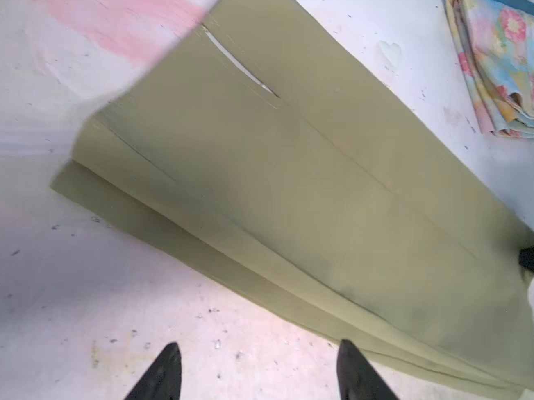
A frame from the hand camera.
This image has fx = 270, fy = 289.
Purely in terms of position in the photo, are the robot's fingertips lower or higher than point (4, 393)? higher
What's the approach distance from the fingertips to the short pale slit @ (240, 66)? 18.6 centimeters
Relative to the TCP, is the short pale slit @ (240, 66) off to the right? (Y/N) N
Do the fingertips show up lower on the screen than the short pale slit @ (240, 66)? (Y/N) Y
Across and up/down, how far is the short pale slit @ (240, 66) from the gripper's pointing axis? 1.1 centimeters to the left, 7.3 centimeters up
